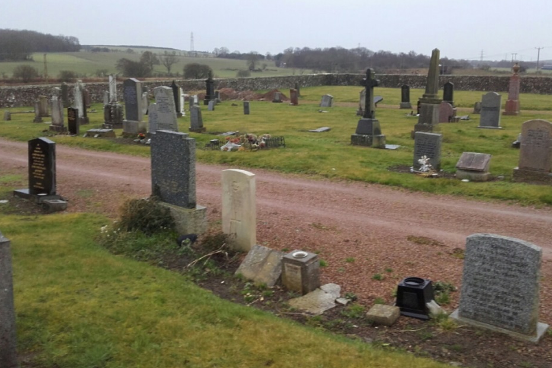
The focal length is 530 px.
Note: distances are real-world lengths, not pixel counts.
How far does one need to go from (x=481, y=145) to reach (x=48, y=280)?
583 inches

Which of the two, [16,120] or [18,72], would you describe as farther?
[18,72]

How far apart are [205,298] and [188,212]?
8.01 feet

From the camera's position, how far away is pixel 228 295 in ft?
22.2

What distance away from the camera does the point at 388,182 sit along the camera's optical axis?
1287 centimetres

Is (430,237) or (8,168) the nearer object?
(430,237)

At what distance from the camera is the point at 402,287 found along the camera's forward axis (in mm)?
6158

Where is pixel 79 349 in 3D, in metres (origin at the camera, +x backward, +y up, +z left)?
(-5.25, -1.63, 1.93)

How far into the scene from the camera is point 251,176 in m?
8.06

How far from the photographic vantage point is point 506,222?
9770 millimetres

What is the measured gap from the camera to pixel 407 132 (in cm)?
2120

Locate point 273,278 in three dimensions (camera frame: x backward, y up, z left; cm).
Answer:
(-699, -125, 4)

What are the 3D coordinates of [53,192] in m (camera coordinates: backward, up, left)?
(-10.66, -0.17, 4.47)

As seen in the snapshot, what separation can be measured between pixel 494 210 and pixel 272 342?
6907mm

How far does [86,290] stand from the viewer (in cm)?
656

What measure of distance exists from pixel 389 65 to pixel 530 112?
154 ft

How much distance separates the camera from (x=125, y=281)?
6856 mm

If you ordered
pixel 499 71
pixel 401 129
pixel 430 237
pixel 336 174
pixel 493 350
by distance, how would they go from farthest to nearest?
pixel 499 71 > pixel 401 129 > pixel 336 174 > pixel 430 237 > pixel 493 350

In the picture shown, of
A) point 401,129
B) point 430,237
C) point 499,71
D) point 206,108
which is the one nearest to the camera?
point 430,237

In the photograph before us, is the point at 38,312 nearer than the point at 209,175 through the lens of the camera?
Yes

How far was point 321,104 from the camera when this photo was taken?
32.2 m

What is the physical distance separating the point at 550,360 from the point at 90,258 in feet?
19.4

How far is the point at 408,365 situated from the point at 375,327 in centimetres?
97
